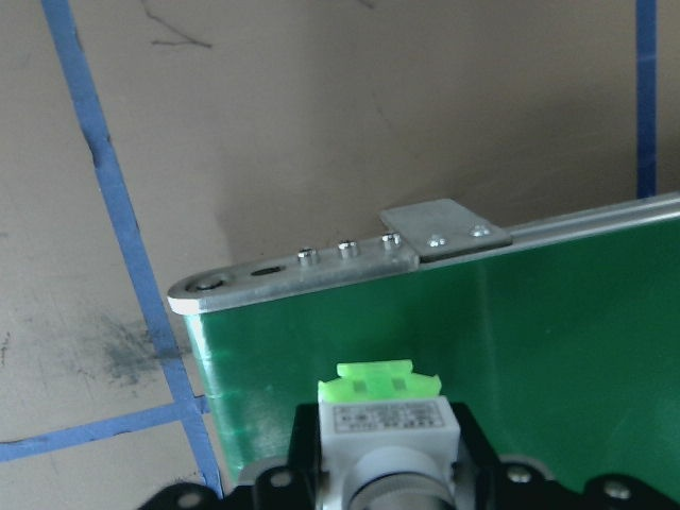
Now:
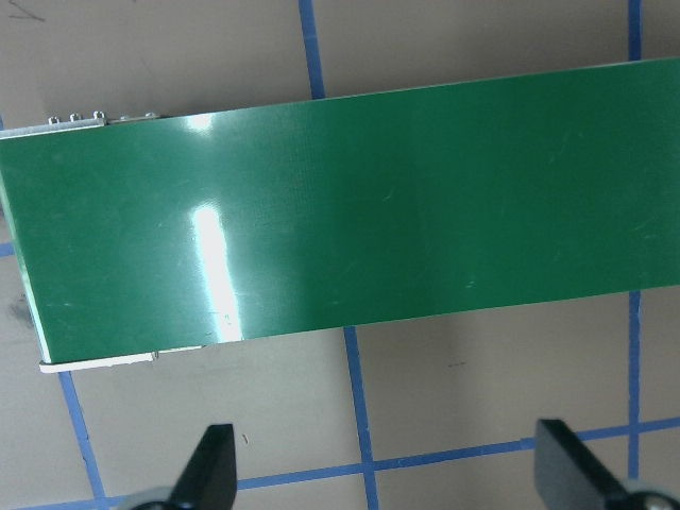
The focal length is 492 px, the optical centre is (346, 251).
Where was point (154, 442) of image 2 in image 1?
out of view
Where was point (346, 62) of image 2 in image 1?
out of view
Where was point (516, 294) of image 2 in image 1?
out of view
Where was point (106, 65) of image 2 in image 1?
[319, 119]
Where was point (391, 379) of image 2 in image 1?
out of view
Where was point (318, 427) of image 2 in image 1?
out of view
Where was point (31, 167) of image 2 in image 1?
[274, 347]
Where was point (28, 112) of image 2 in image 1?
[183, 205]
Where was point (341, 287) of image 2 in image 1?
out of view
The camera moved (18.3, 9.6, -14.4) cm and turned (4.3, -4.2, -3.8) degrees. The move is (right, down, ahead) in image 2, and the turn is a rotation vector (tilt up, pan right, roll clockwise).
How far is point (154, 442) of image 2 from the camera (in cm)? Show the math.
In image 1: out of view, so can't triangulate
Estimated depth ≈ 42.5 cm
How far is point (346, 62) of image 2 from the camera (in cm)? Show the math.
In image 1: out of view, so can't triangulate
Estimated depth ≈ 36.5 cm
